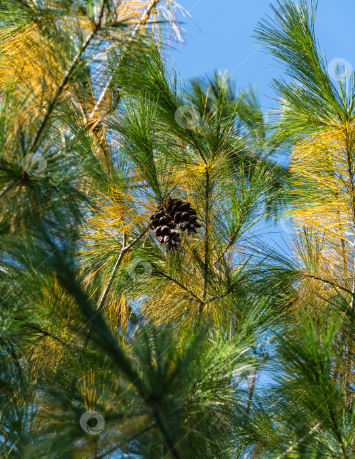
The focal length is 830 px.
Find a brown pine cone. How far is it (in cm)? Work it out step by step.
Location: (165, 229)
Opposite edges: (156, 211), (175, 249)
Size in the image = √((175 − 156)² + (249 − 211)²) = 42 px
True size ≈ 7.9 cm
Distance = focal length × true size ÷ size in the image = 830 × 7.9 ÷ 42 = 156.1 cm
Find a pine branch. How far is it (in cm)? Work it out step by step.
Location: (206, 237)
Opposite edges: (201, 315), (207, 166)
Size in the image = √((207 − 201)² + (315 − 166)²) = 149 px
True size ≈ 28.4 cm
Distance = focal length × true size ÷ size in the image = 830 × 28.4 ÷ 149 = 158.2 cm
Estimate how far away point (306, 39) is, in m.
1.564
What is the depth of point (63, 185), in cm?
117.9
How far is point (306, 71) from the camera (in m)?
1.576
